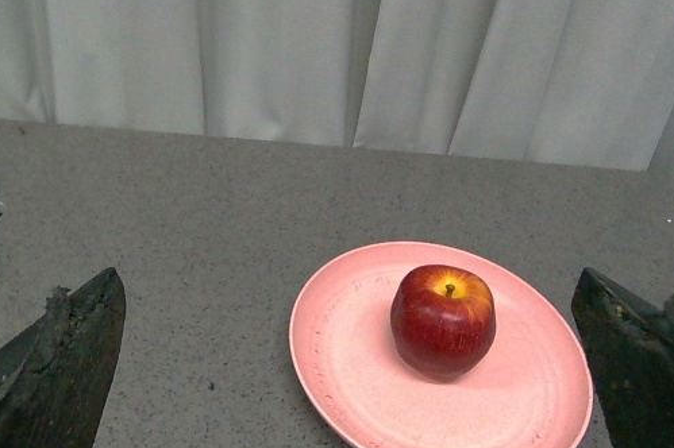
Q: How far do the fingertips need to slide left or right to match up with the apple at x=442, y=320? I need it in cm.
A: Roughly 9.4 cm right for the apple at x=442, y=320.
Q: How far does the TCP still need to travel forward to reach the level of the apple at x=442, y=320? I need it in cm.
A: 19.9 cm in the pointing direction.
